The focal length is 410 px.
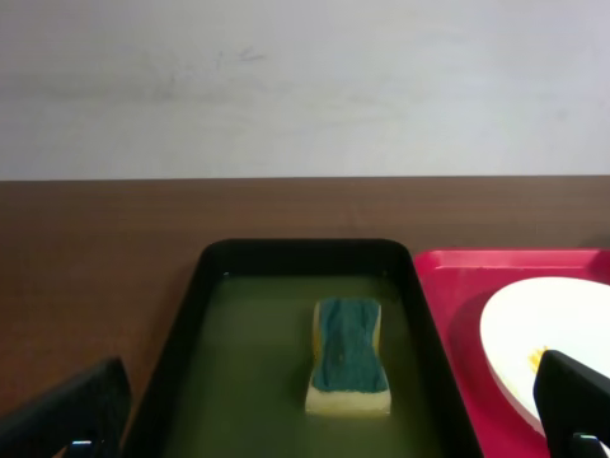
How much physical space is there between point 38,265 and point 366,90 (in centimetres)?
44.2

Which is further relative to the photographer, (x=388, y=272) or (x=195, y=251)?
(x=195, y=251)

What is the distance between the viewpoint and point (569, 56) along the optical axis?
21.63 inches

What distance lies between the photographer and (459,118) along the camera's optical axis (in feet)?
1.940

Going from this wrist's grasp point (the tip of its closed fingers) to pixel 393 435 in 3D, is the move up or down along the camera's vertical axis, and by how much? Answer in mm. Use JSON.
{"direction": "down", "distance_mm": 96}

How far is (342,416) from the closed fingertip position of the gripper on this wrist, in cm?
19.5

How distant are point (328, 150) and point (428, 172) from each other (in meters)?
0.162

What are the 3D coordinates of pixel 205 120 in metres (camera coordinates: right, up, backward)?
(-0.137, 0.151, -0.586)

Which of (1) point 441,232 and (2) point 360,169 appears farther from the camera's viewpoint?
(2) point 360,169

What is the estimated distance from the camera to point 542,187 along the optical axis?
0.597 metres

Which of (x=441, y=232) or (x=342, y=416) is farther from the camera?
(x=441, y=232)

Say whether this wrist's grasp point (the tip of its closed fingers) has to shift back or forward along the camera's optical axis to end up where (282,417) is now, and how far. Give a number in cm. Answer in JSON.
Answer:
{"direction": "forward", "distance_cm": 17.5}

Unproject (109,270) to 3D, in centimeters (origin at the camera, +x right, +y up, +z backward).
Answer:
(-19.4, -4.1, -42.6)

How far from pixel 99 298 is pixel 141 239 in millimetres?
102

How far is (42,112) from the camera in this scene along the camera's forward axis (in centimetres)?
57.7

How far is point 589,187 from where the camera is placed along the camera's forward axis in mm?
602

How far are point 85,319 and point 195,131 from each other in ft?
1.038

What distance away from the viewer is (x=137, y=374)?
311 millimetres

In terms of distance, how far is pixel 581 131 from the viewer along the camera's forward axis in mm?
604

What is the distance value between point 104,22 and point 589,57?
0.647 meters

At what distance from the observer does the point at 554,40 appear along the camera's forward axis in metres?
0.538

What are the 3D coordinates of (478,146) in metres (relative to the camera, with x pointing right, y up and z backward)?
(0.266, 0.126, -0.614)

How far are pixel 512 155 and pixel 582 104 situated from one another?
0.121 meters

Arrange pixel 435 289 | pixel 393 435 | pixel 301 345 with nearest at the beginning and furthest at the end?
pixel 393 435, pixel 301 345, pixel 435 289

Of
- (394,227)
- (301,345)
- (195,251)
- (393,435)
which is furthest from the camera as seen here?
(394,227)

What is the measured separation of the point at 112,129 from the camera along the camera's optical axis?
0.590m

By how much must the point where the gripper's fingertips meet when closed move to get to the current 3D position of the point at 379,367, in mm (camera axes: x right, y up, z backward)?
(45, -60, -183)
